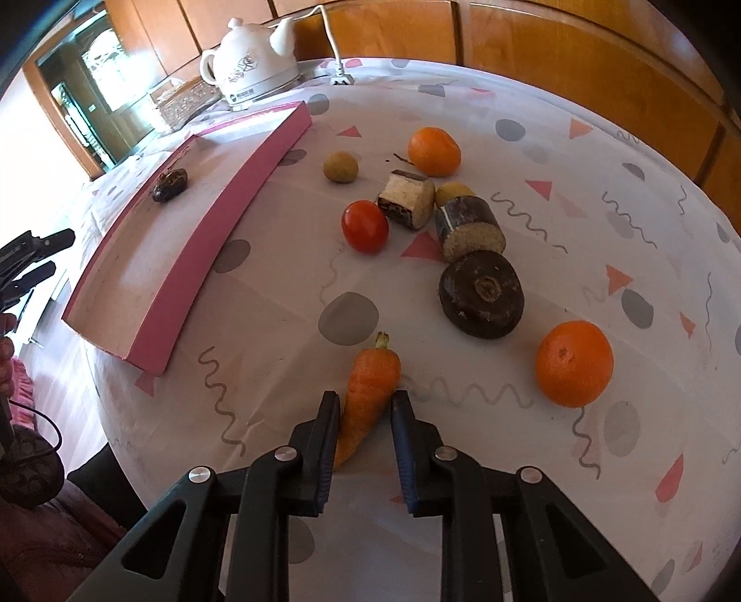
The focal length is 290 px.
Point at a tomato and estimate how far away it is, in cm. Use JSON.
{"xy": [364, 222], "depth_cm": 14.9}
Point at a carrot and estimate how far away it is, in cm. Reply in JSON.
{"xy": [376, 368], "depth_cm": 11.3}
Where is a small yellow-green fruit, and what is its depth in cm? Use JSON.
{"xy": [341, 166], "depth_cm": 18.6}
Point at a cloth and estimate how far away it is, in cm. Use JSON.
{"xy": [250, 335], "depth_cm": 15.0}
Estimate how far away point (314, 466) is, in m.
0.074
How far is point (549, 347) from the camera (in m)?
0.105
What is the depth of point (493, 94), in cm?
19.5
